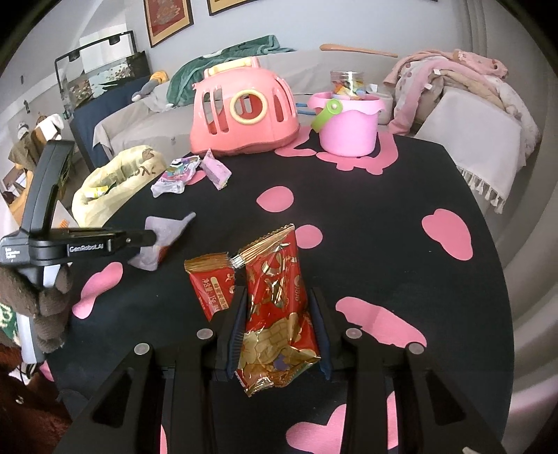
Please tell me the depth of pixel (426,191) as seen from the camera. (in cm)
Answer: 21.3 cm.
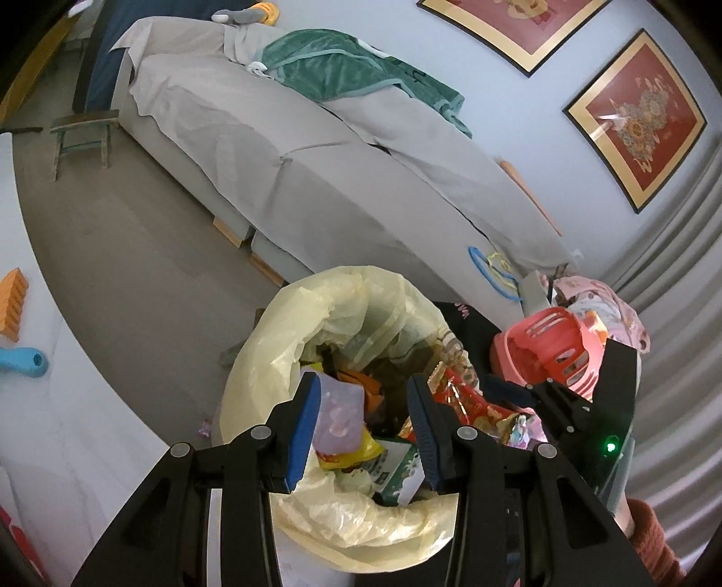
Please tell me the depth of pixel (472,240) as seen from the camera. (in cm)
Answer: 88.5 cm.
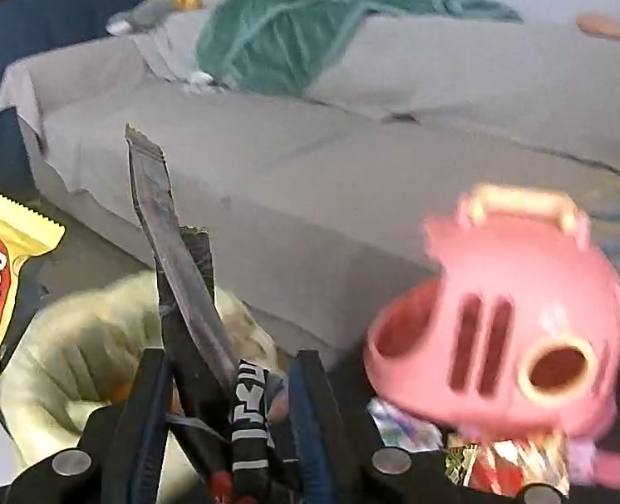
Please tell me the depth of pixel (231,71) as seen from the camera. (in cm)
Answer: 167.1 cm.
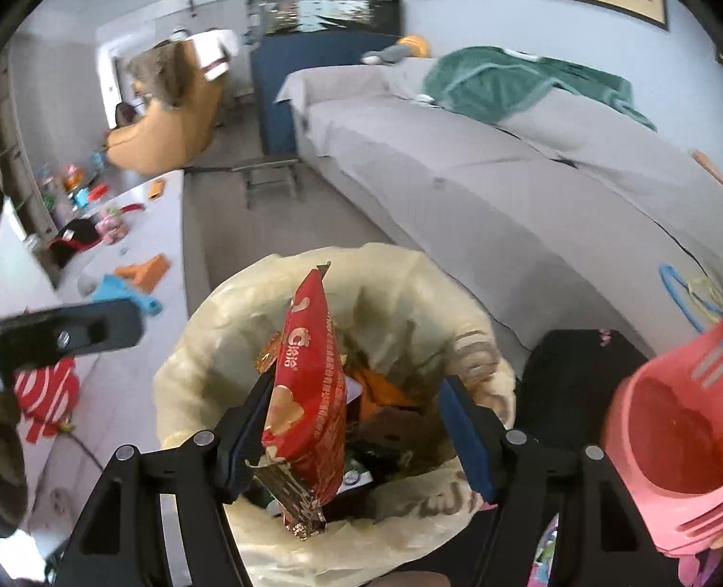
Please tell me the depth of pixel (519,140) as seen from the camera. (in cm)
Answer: 89.9 cm.
